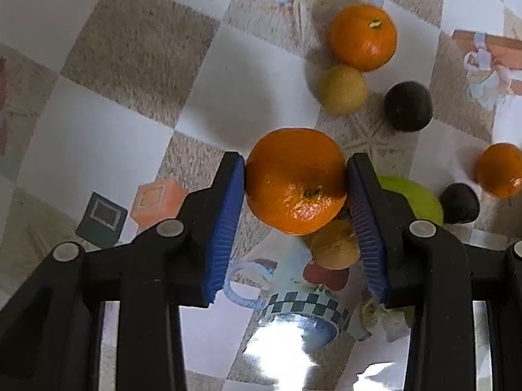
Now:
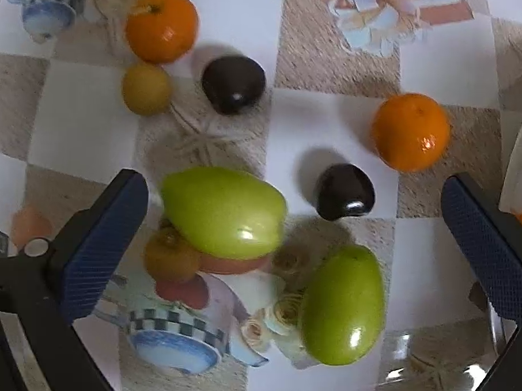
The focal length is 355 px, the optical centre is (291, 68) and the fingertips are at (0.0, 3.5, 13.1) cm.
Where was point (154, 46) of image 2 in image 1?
[364, 56]
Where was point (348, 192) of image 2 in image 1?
[466, 206]
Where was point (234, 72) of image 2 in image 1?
[420, 97]
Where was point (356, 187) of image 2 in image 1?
[472, 204]
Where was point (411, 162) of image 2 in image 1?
[506, 193]
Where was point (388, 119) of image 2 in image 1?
[496, 158]
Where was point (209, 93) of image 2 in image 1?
[390, 107]
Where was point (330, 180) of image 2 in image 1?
[454, 195]
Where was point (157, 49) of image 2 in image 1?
[365, 59]
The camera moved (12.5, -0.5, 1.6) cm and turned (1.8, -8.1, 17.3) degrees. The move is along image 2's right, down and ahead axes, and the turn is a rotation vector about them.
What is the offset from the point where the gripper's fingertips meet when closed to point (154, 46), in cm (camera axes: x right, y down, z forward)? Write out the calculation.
Same point in image 1: (364, 56)
Lens distortion: small
Corrected for the turn = (364, 56) rotated by (-1.8, 8.1, -17.3) degrees = (412, 37)
Shift in x = 412 - 154 = 258 px
Pixels from centre = 412 - 291 = 121 px
Depth = (focal length * move right - pixels from centre * move ahead) / shift = (355 * 12.5 - 121 * 1.6) / 258 = (4437.5 - 193.6) / 258 = 4243.9 / 258 = 16.4 cm
Right of the camera: about -6.7 cm
Down from the camera: about -1.1 cm
From the fingertips = (right, down, depth) - fingertips = (-6.7, -1.1, 16.4) - (0.0, 3.5, 13.1) = (-6.7, -4.6, 3.3) cm
Between the fingers? no
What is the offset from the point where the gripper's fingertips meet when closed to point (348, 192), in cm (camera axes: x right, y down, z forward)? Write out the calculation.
Same point in image 1: (466, 206)
Lens distortion: too large to triangulate
Depth: about 14.4 cm
Right of the camera: about 2.4 cm
Down from the camera: about 5.3 cm
From the fingertips = (right, down, depth) - fingertips = (2.4, 5.3, 14.4) - (0.0, 3.5, 13.1) = (2.4, 1.8, 1.3) cm
Between the fingers? no
